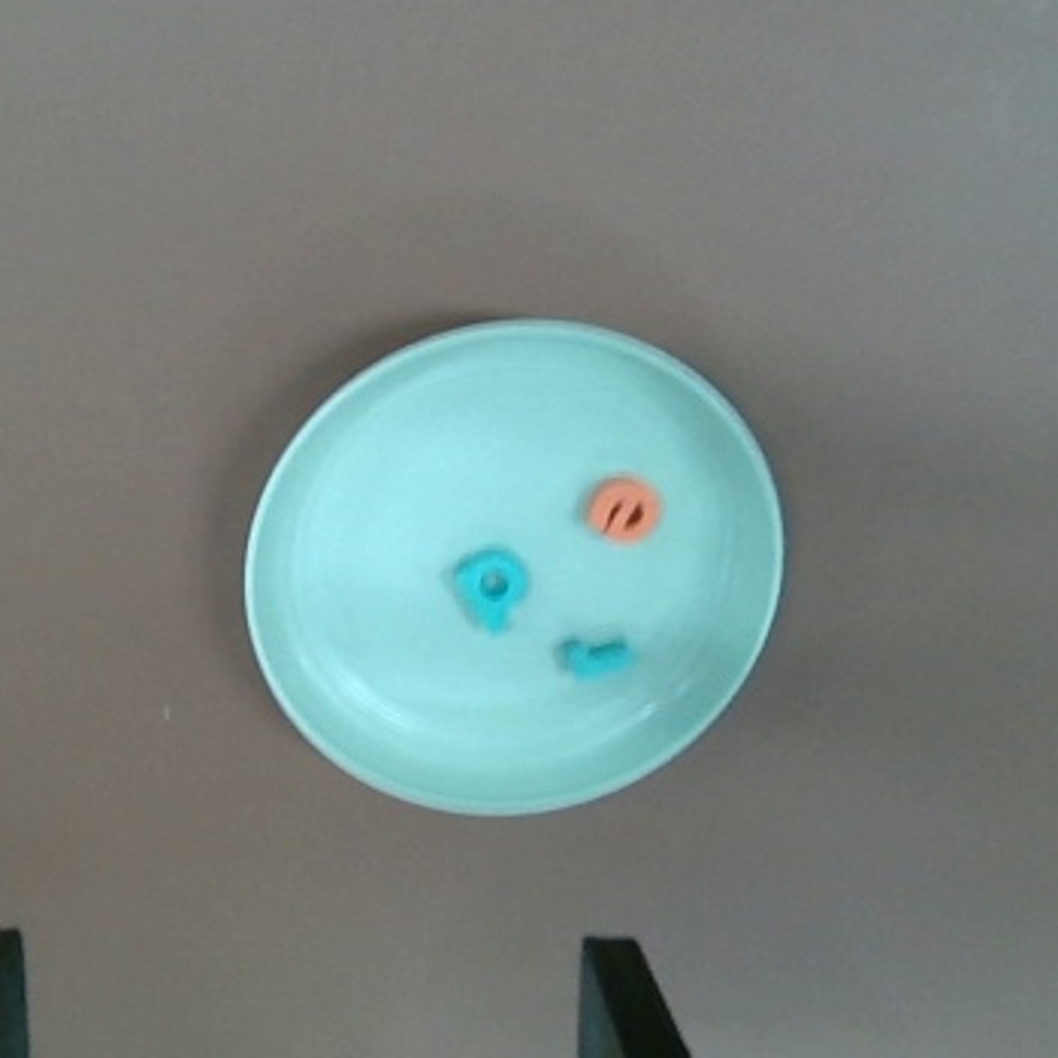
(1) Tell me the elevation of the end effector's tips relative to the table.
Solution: 287 mm
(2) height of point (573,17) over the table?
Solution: 0 mm
